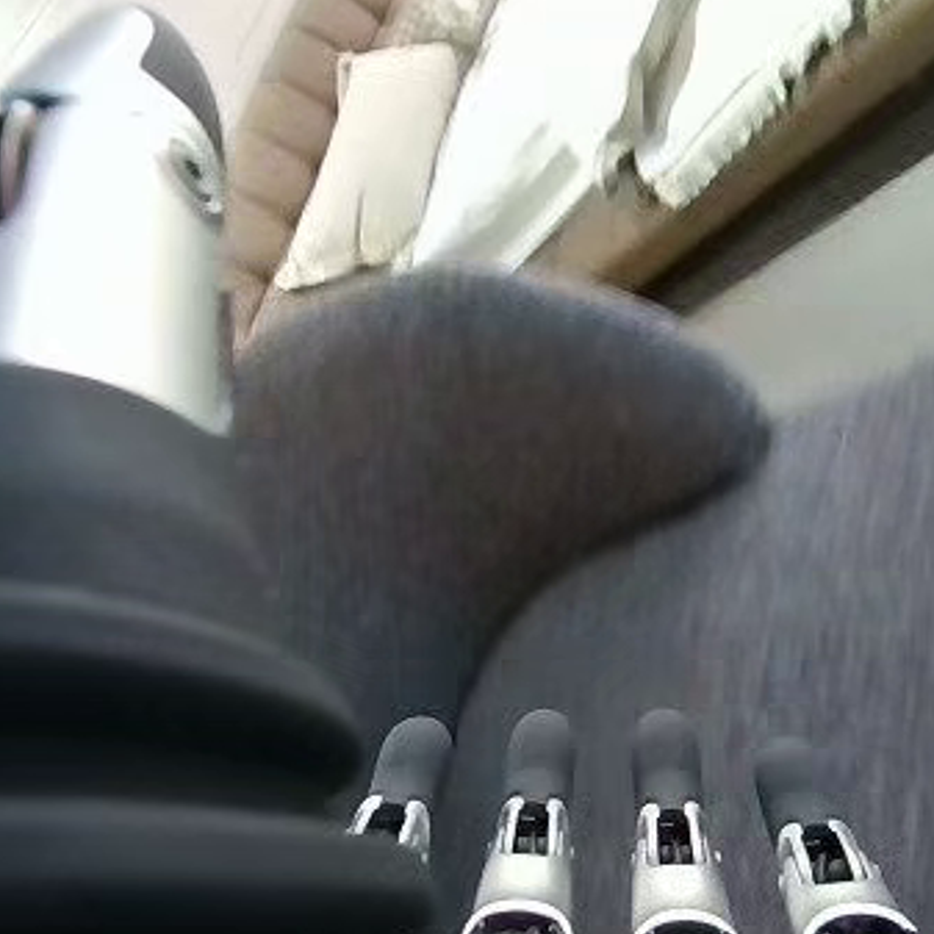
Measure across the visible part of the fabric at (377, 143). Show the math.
Actual size ≈ 60.7 cm
Edges: (340, 275), (404, 49)
Size in pixels = sqrt((404 - 340)^2 + (275 - 49)^2) = 235 px
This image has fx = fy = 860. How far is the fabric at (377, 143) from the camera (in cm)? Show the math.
Depth = focal length * actual size / size in pixels = 860 * 60.7 / 235 = 222.1 cm
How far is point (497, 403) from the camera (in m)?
0.680
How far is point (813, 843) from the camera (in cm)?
13.0
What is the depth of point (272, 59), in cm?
228.1
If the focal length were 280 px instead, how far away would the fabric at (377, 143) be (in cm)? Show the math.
Depth = focal length * actual size / size in pixels = 280 * 60.7 / 235 = 72.3 cm
